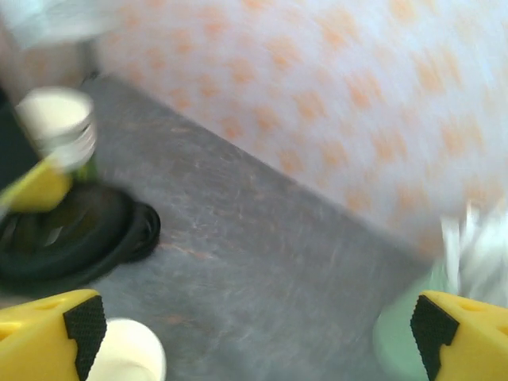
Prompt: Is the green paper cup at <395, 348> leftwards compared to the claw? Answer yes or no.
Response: no

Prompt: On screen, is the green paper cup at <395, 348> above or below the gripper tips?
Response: below

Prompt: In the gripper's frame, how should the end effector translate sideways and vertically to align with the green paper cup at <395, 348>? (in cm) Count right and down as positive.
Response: [17.9, 29.0]

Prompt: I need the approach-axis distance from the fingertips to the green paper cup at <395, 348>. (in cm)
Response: 19.9

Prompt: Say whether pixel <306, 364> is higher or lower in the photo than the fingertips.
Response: lower

